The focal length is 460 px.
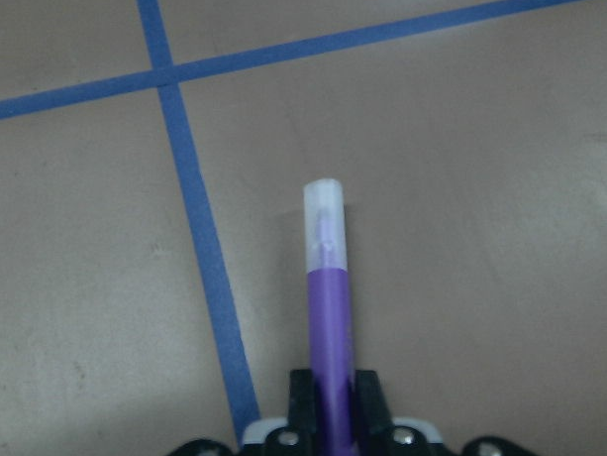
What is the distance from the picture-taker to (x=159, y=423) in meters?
0.163

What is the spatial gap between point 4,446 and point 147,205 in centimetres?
9.9

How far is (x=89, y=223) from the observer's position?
0.615 feet

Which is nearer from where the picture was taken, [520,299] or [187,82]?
[520,299]

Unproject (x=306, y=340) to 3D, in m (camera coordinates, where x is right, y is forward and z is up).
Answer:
(0.001, 0.175, -0.043)

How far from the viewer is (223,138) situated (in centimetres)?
20.3

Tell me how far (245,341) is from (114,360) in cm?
4.8

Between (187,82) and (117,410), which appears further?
(187,82)

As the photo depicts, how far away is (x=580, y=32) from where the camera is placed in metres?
0.233

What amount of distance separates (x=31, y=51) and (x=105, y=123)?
5.6 cm

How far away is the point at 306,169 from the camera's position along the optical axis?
0.200 m

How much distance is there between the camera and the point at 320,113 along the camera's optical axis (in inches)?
8.26

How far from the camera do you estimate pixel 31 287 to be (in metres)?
0.178

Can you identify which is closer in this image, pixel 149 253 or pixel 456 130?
pixel 149 253

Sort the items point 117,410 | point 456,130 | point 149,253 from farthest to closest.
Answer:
point 456,130 > point 149,253 > point 117,410

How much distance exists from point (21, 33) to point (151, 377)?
0.575ft

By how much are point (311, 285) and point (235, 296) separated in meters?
0.033

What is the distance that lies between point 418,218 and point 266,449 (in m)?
0.118

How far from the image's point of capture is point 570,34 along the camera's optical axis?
0.232 metres

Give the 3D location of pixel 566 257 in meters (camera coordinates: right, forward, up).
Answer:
(0.110, 0.191, -0.012)

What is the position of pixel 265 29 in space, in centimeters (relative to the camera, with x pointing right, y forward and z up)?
(-1.8, 22.5, 9.8)

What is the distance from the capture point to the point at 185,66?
0.215 m

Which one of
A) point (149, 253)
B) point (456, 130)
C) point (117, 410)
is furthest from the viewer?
point (456, 130)
